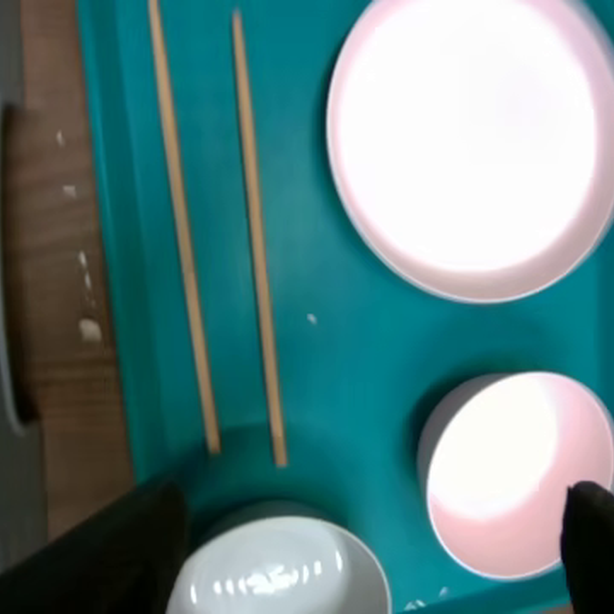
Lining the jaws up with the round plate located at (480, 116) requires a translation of 6.0 centimeters right and 3.0 centimeters up.
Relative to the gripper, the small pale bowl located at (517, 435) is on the right.
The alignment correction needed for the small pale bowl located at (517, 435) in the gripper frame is 8.8 centimeters right and 15.1 centimeters down.
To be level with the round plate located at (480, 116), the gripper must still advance 26.8 centimeters.
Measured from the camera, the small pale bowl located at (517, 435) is 34.5 centimeters away.
